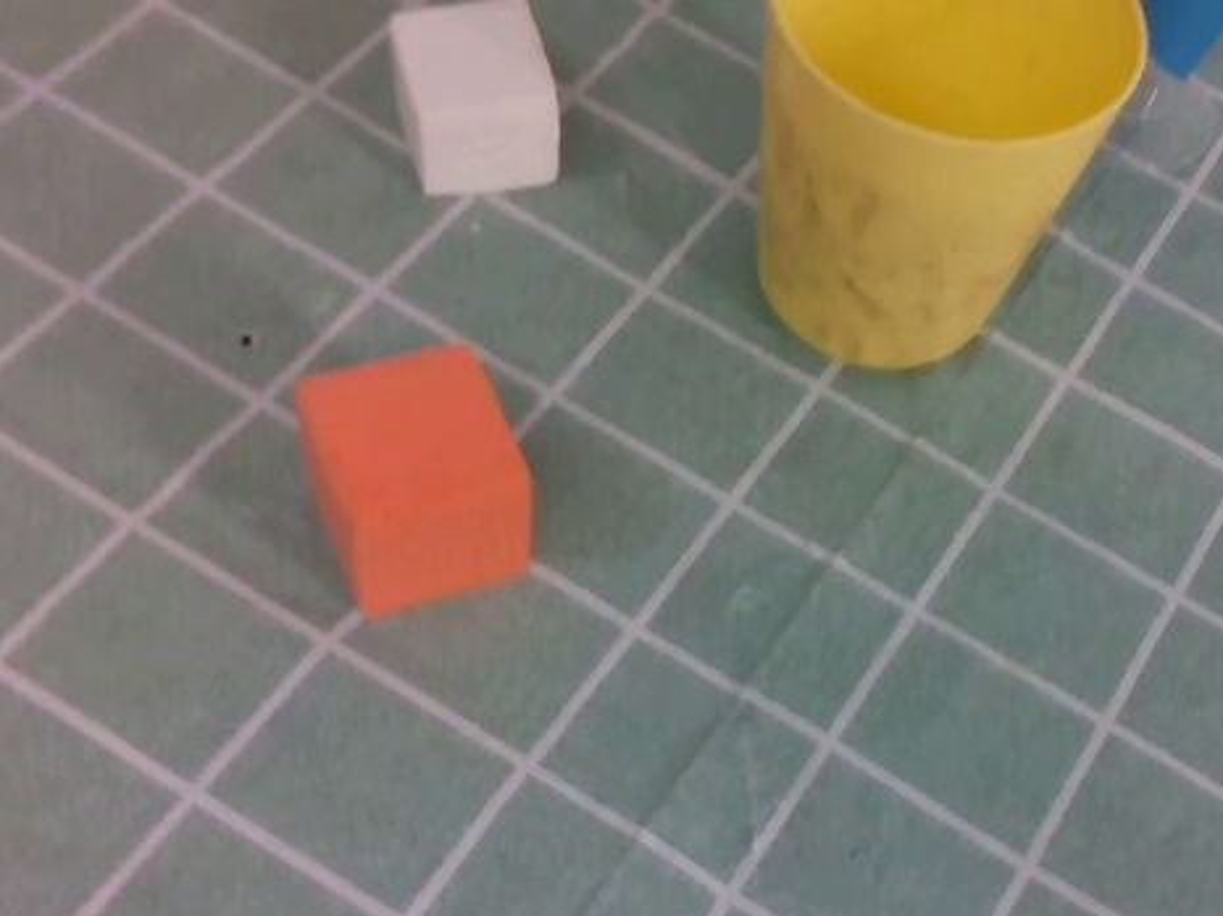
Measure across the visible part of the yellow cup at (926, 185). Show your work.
Actual size ≈ 6.8 cm
Edges: (761, 185), (1074, 185)
Size in the image = 1074 − 761 = 313 px
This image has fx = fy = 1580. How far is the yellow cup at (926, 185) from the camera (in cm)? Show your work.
Distance = focal length × actual size ÷ size in the image = 1580 × 6.8 ÷ 313 = 34.3 cm
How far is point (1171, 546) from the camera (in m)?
0.383
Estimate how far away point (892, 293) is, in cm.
35.7
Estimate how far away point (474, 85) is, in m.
0.370
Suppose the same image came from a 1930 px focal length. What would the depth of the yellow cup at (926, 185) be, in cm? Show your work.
Distance = focal length × actual size ÷ size in the image = 1930 × 6.8 ÷ 313 = 41.9 cm
